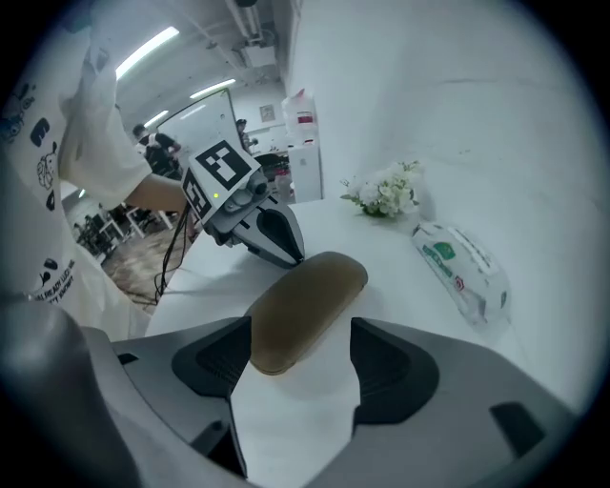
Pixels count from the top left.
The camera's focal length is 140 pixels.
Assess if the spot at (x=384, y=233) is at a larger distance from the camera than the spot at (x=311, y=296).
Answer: yep
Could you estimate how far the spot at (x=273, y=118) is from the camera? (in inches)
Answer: approx. 132.7 in
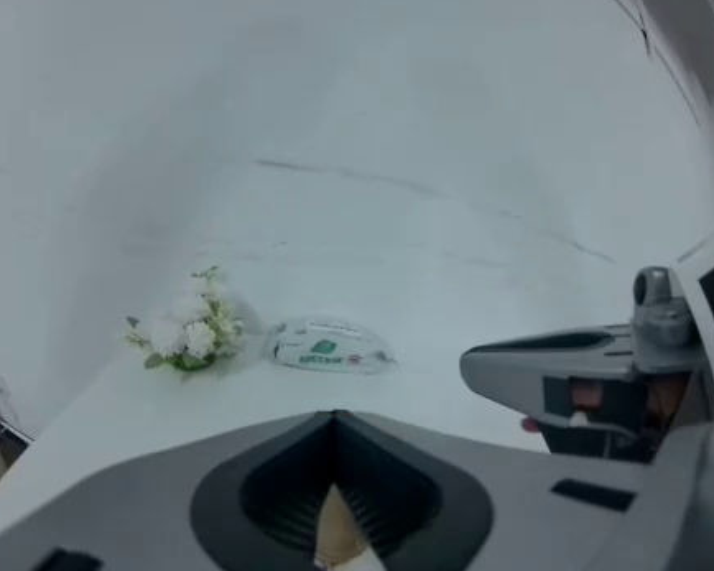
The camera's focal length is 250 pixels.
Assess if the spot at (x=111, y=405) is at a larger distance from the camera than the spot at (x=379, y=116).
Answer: nope
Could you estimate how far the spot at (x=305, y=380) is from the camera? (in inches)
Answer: approx. 13.5 in
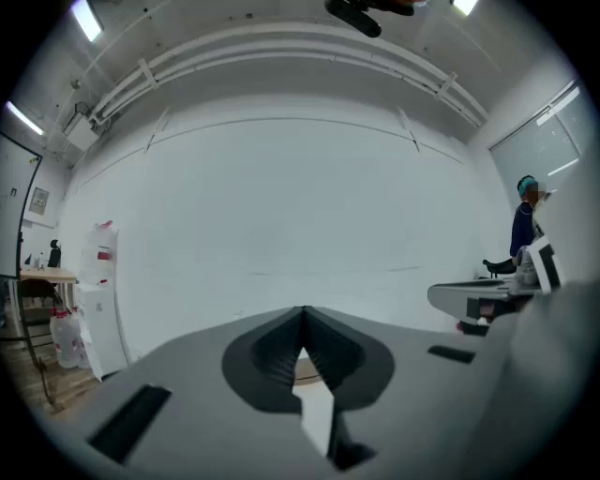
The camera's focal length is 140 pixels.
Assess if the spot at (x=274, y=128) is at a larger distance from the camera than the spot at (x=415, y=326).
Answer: yep
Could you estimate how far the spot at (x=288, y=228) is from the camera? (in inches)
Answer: approx. 29.1 in
